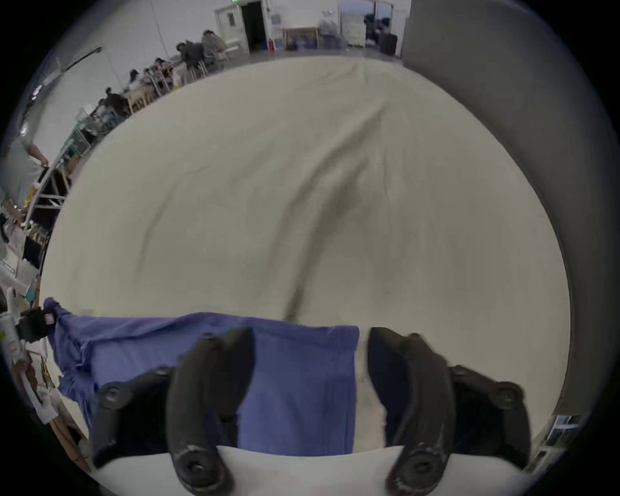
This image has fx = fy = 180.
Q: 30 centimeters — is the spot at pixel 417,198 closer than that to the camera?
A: yes
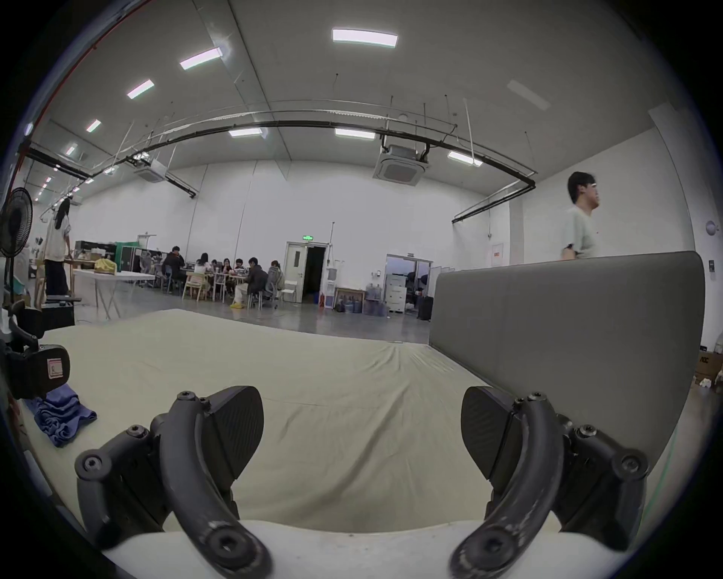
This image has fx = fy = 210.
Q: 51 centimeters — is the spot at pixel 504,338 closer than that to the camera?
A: no
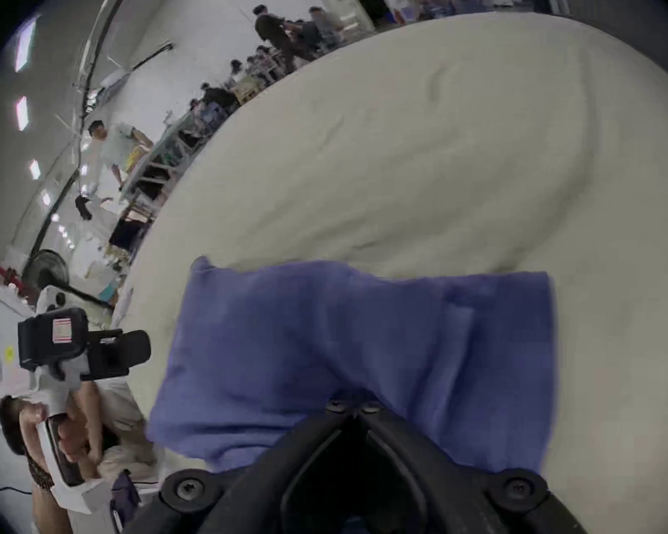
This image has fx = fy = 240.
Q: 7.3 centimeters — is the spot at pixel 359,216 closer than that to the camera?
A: no
